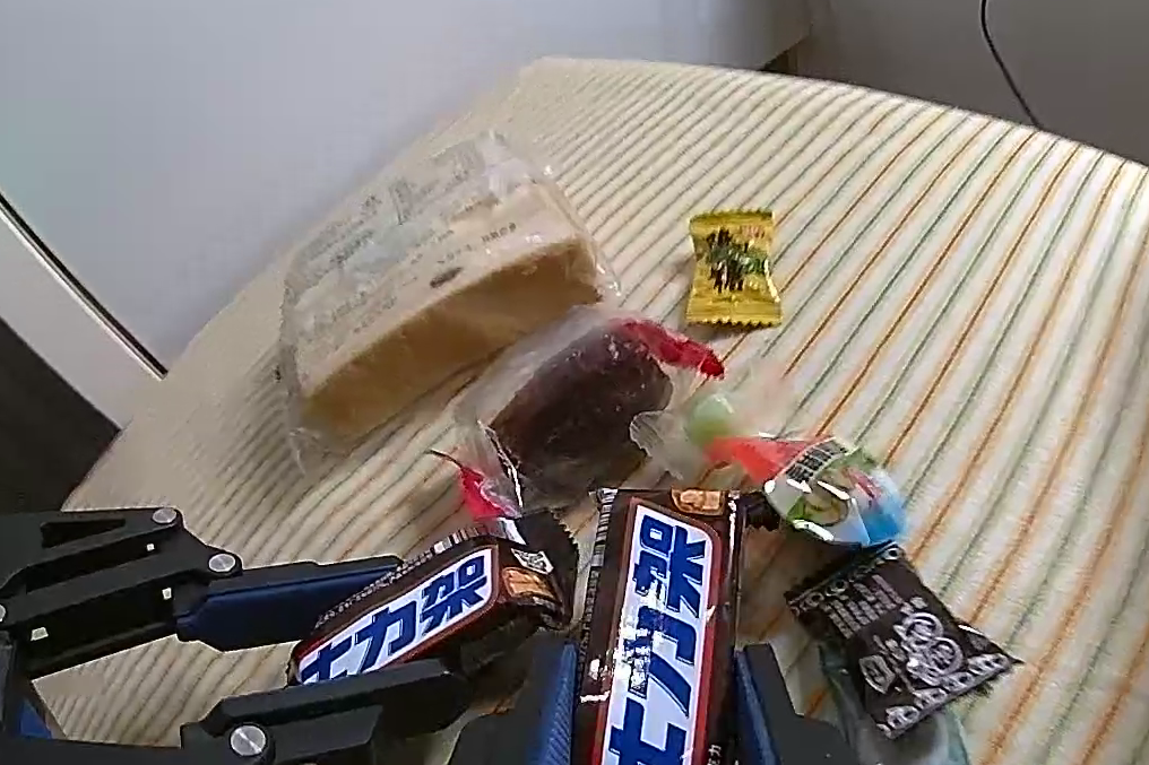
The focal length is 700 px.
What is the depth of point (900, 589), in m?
0.13
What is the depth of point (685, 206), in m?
0.24
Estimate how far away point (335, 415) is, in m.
0.21
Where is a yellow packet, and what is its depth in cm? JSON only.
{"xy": [732, 244], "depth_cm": 20.6}
